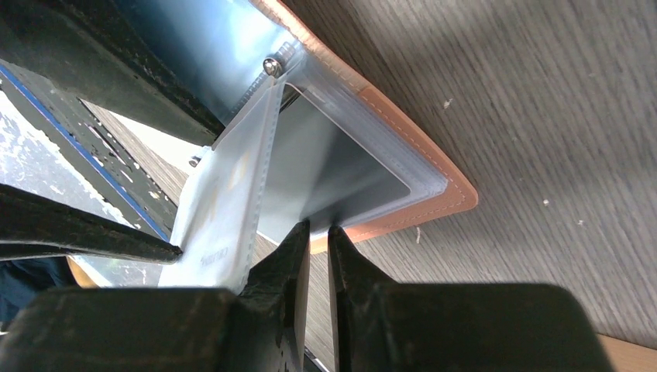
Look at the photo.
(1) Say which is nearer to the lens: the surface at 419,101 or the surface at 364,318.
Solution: surface at 364,318
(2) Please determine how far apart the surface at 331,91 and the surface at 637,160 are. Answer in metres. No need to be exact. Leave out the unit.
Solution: 0.08
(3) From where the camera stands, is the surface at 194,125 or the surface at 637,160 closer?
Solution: surface at 637,160
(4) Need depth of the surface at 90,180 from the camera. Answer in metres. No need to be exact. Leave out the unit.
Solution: 0.30
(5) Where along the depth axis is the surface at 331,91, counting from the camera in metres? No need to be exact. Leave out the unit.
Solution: 0.10
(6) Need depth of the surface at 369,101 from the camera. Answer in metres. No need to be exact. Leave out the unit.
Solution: 0.10
